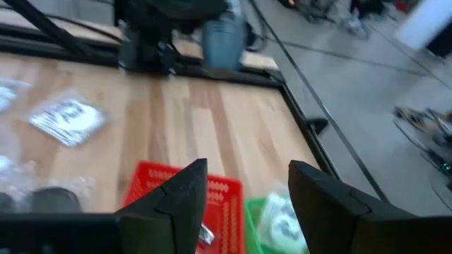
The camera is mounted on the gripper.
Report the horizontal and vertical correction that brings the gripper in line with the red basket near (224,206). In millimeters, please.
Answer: 14 mm left and 183 mm down.
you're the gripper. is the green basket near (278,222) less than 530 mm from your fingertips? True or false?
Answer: true
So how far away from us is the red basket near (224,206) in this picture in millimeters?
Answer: Roughly 357 mm from the viewpoint.
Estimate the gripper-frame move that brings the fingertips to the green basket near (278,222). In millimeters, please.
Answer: The gripper should go 63 mm right, 186 mm down and 164 mm forward.
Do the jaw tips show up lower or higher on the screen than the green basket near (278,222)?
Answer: In the picture, the jaw tips appear higher than the green basket near (278,222).
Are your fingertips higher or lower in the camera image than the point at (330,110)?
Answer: The fingertips are lower in the camera image.
